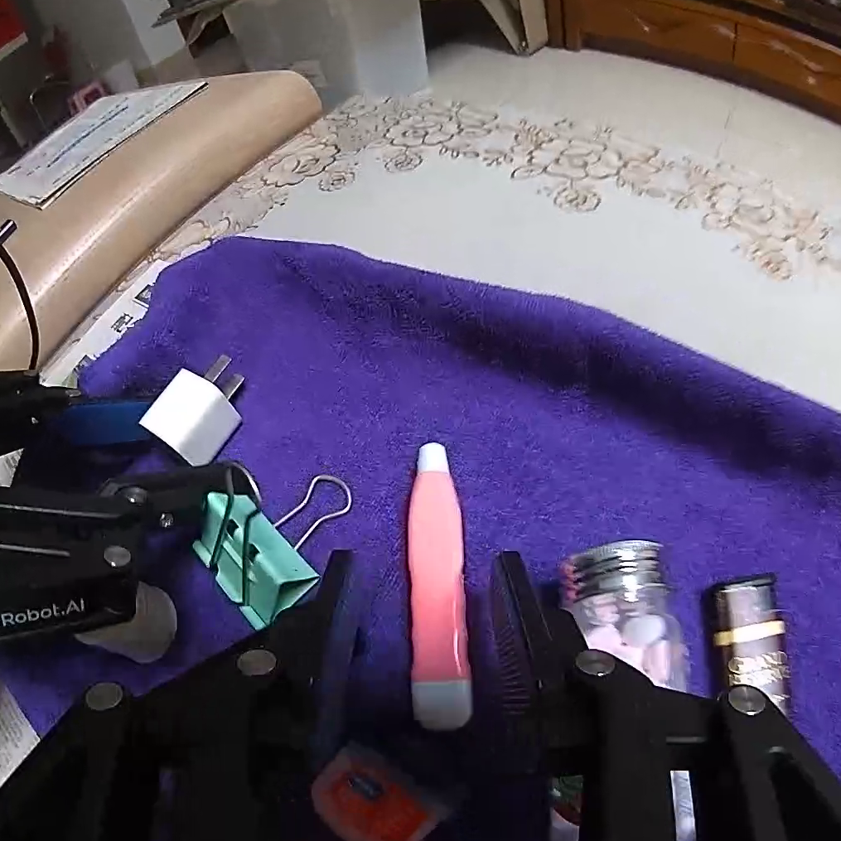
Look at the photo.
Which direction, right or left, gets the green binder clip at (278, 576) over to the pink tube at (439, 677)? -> right
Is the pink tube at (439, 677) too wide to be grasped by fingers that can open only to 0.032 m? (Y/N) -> N
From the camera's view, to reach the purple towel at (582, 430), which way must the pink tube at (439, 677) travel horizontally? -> right
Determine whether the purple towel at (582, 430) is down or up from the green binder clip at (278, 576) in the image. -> up
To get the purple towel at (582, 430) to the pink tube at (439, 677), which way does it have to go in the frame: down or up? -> down
